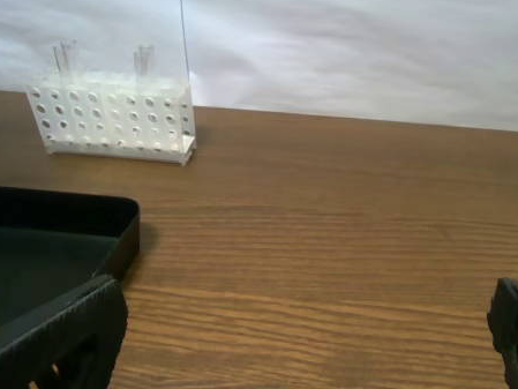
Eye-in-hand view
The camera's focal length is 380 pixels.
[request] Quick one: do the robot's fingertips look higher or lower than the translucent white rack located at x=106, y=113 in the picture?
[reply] lower
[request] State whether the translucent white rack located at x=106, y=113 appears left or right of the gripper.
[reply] left
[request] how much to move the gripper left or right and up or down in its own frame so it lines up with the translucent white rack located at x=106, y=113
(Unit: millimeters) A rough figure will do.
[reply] 240 mm to the left, 62 mm down
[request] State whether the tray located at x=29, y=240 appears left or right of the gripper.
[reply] left
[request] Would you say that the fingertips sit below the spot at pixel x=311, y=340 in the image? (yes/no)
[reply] no
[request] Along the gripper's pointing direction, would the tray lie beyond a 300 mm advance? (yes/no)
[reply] no
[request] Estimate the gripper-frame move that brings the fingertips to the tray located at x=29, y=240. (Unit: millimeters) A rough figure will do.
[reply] 255 mm to the left, 132 mm down, 198 mm forward
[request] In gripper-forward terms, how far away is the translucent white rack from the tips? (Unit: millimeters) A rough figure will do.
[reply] 350 mm
